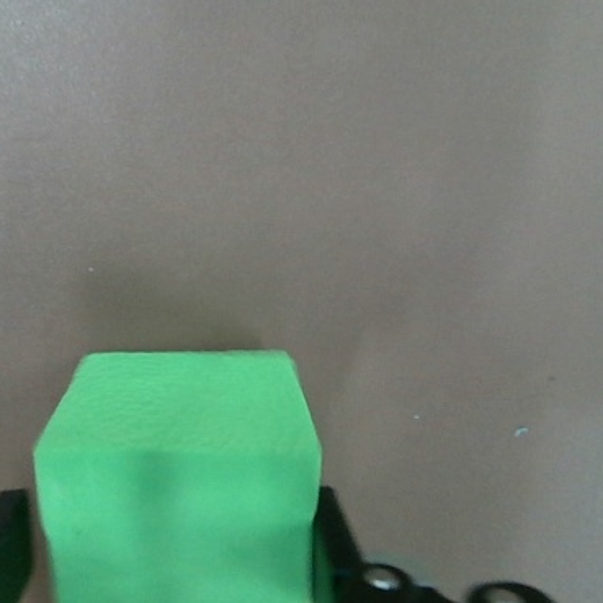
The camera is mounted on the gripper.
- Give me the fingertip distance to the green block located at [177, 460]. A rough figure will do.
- About 2 inches.
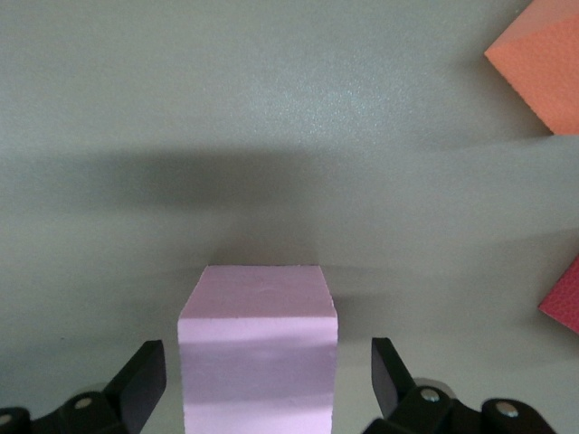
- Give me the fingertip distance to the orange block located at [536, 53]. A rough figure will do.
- About 7 inches.
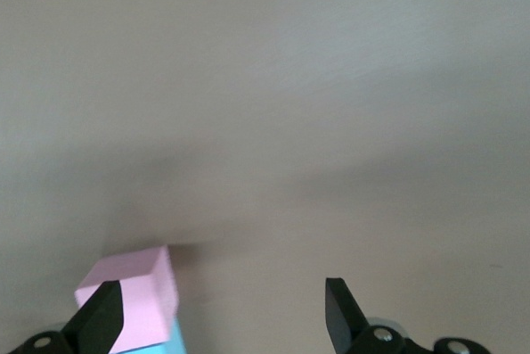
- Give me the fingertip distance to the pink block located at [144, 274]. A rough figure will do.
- About 5 inches.
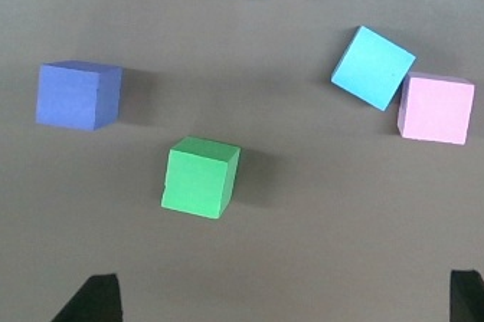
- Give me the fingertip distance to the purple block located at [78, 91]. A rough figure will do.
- About 17 inches.
